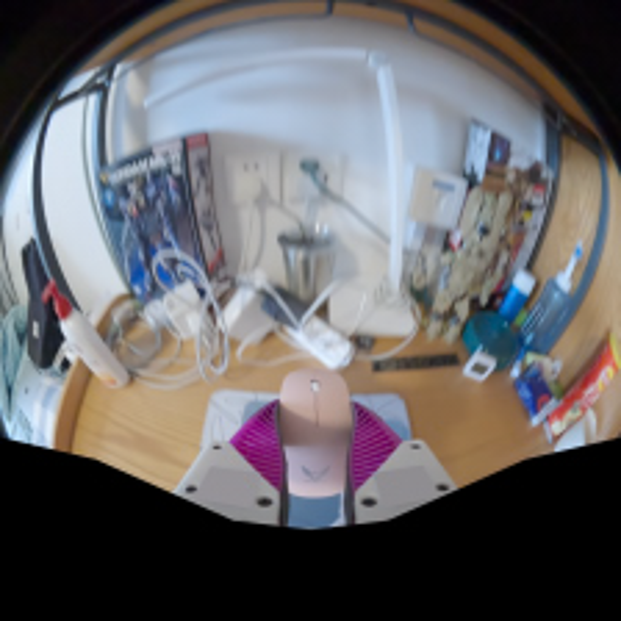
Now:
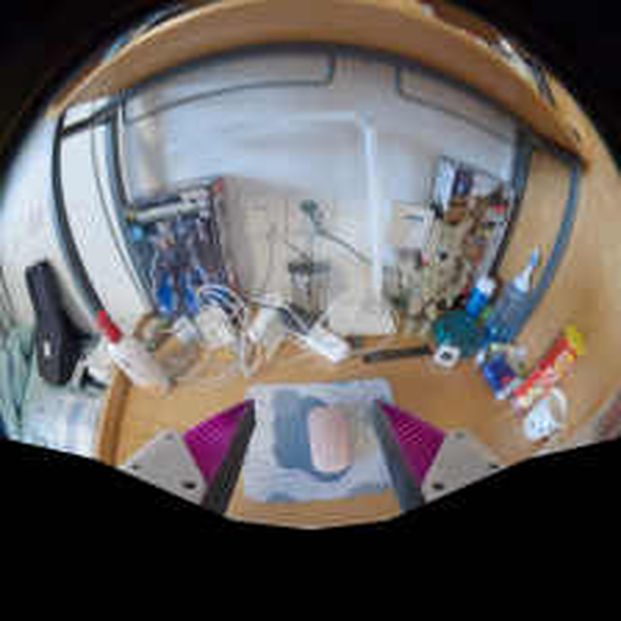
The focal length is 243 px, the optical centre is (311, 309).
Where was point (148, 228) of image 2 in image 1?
[120, 192]
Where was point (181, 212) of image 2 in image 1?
[152, 169]
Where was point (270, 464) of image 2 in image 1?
hidden
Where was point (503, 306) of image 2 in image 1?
[542, 308]
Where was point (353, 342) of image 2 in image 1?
[360, 343]
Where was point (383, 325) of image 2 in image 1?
[401, 324]
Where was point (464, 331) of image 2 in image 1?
[498, 337]
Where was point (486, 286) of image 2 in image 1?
[524, 283]
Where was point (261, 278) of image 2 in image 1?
[251, 256]
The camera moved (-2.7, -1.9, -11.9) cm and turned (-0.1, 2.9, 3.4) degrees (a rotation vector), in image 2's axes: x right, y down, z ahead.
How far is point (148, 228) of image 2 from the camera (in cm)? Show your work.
Same point in image 1: (120, 192)
Lens distortion: too large to triangulate
Depth ≈ 35.6 cm
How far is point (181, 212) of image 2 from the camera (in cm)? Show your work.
Same point in image 1: (152, 169)
Lens distortion: too large to triangulate
Depth ≈ 34.8 cm
